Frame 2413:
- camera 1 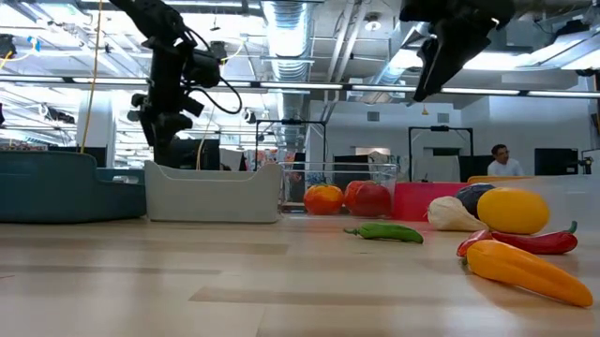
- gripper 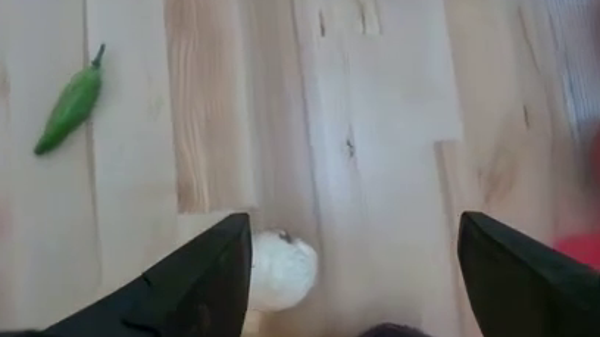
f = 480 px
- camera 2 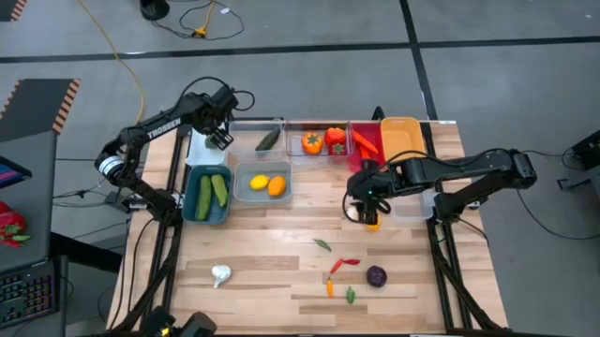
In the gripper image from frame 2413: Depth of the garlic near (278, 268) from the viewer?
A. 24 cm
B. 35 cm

A.

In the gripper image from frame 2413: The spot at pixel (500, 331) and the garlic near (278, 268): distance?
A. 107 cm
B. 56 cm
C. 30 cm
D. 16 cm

D.

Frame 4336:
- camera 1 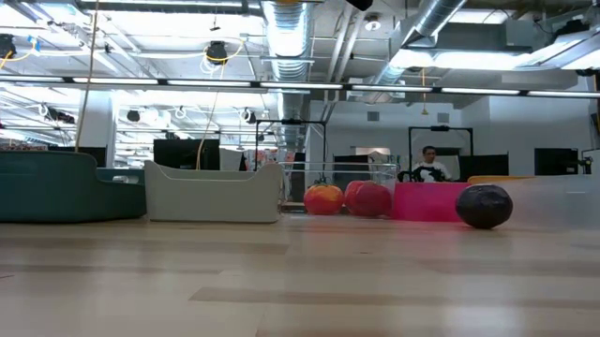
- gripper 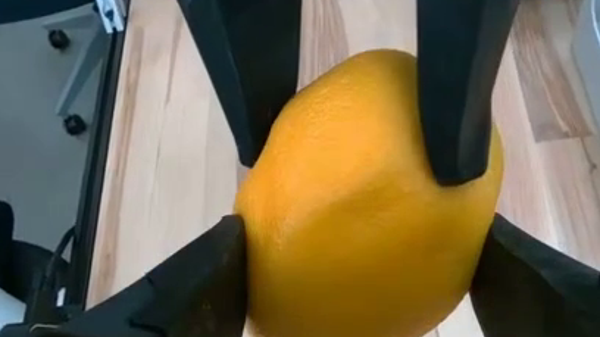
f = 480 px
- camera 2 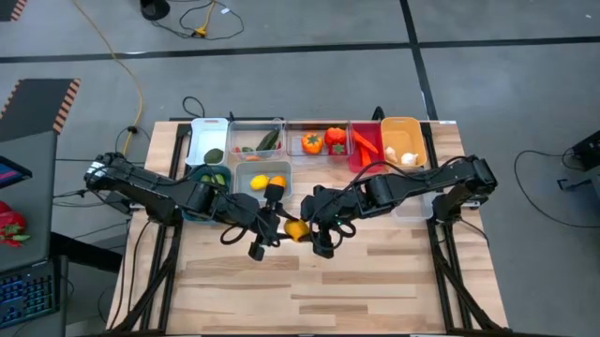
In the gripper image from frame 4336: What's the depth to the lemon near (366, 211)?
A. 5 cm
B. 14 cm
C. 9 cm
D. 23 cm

C.

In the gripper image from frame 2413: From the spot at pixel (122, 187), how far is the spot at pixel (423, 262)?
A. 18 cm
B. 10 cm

A.

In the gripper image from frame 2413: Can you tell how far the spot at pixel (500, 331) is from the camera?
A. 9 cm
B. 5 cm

A.

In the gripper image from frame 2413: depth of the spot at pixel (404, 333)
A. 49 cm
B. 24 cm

B.

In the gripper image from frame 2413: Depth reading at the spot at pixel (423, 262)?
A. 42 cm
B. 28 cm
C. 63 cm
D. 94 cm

B.

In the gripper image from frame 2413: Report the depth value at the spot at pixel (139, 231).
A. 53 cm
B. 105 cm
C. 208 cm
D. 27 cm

D.

